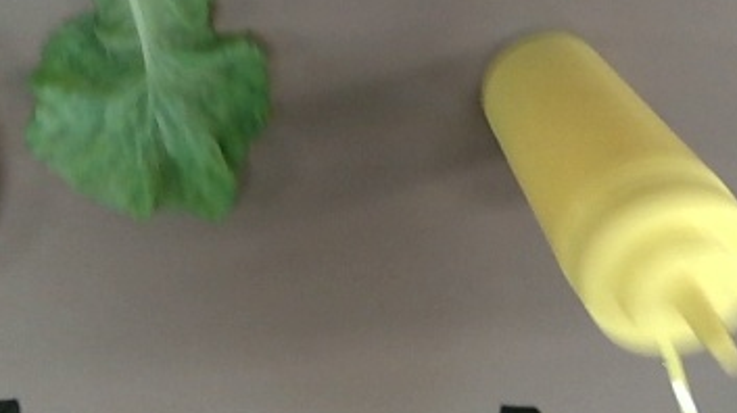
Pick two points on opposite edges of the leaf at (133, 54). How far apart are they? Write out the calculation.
Actual size ~ 10.8 cm
Opposite edges: (57, 30), (267, 98)
Size in pixels = sqrt((267 - 57)**2 + (98 - 30)**2) = 221 px
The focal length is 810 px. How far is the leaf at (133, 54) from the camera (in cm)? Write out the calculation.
Depth = focal length * actual size / size in pixels = 810 * 10.8 / 221 = 39.6 cm
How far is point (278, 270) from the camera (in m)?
0.456
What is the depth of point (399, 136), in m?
0.422
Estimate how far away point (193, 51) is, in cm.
38.5
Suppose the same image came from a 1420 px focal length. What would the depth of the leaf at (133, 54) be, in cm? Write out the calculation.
Depth = focal length * actual size / size in pixels = 1420 * 10.8 / 221 = 69.4 cm
